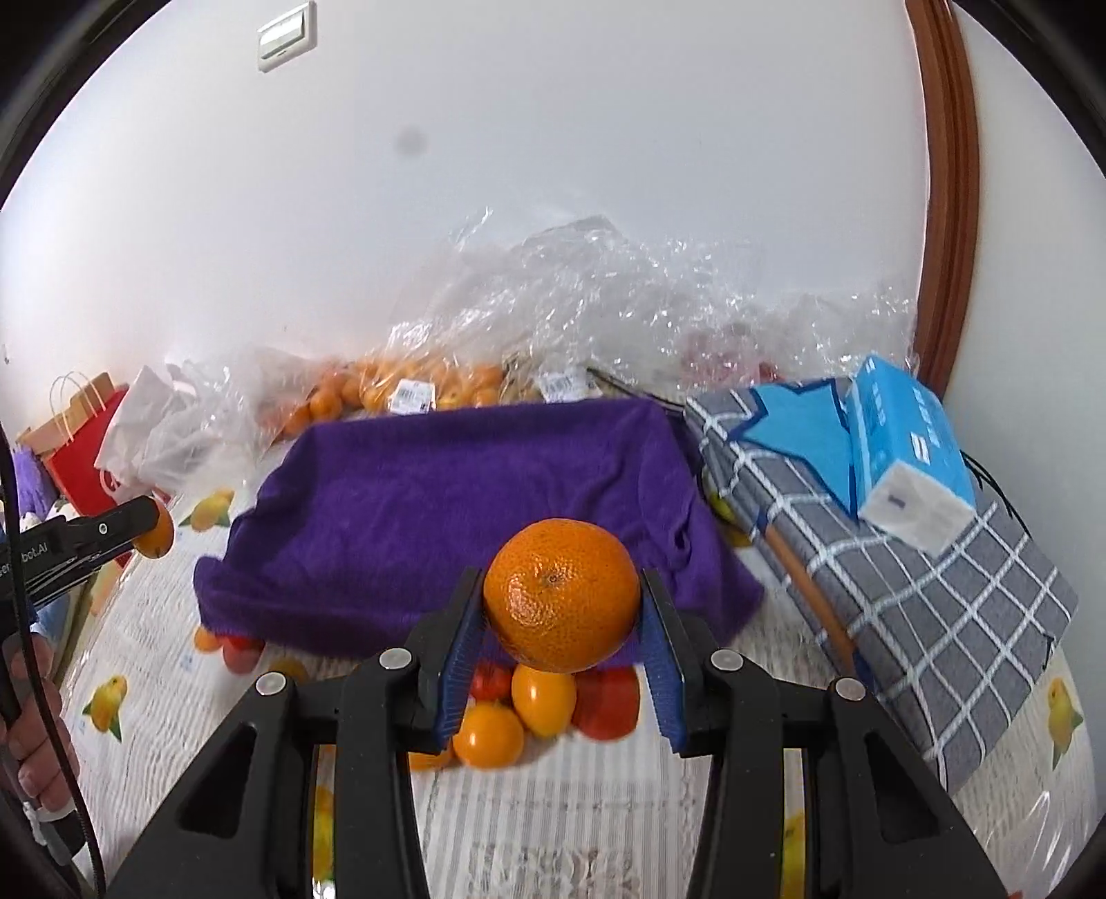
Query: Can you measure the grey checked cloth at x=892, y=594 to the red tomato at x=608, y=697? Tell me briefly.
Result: approx 6.7 in
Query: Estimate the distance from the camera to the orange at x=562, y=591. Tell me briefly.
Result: Approximately 3.9 in.
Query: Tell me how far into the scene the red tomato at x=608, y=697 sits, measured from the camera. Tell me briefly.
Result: Looks like 7.8 in.
